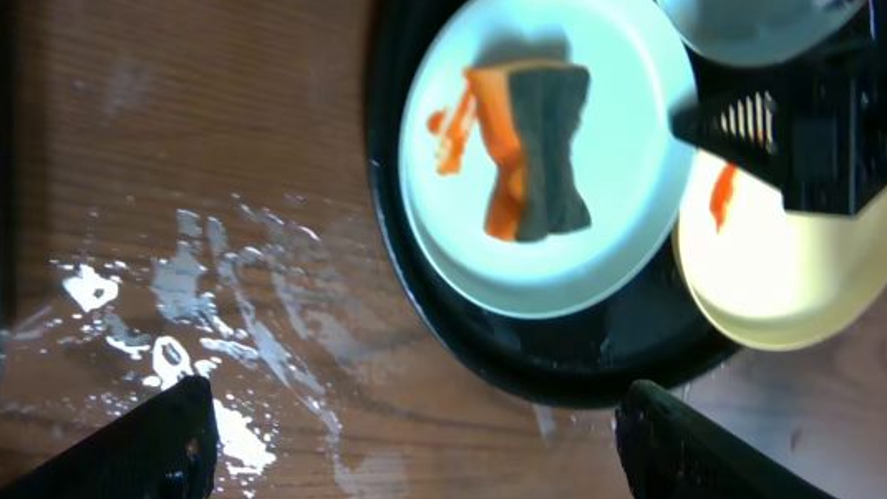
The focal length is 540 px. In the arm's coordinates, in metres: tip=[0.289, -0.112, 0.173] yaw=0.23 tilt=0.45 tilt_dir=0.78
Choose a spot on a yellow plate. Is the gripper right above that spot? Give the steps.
Yellow plate: pixel (788, 272)
Going straight down, the gripper lands at: (274, 204)
Offset right in the image ~ 0.344 m
Offset up in the image ~ -0.068 m
Image right, in the arm's axes = (cos(yaw), sin(yaw)) = (cos(0.23), sin(0.23)) = (0.974, 0.228)
Image up, in the arm's axes = (-sin(yaw), cos(yaw)) = (-0.228, 0.974)
Move = offset right * image right + offset up * image up = 0.344 * (0.974, 0.228) + (-0.068) * (-0.228, 0.974) = (0.351, 0.012) m
Target = tip + move = (0.289, -0.112) + (0.351, 0.012) = (0.640, -0.100) m
Distance to move = sqrt(0.351**2 + 0.012**2) = 0.351 m
Lined up (within 0.02 m)? 0.351 >= 0.02, so no
